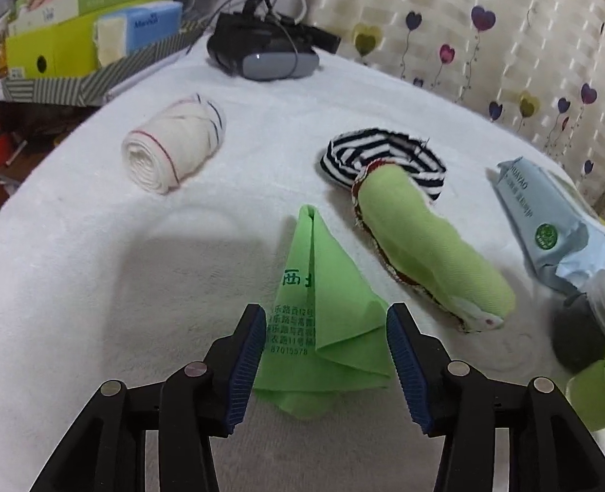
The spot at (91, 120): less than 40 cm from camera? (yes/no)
yes

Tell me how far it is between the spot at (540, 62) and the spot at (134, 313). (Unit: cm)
about 88.8 cm

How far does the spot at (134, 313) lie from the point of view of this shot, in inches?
about 5.1 in

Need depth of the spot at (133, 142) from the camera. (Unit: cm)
about 15.1 cm

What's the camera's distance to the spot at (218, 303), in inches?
about 5.7 in

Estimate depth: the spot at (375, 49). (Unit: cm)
about 51.7 cm

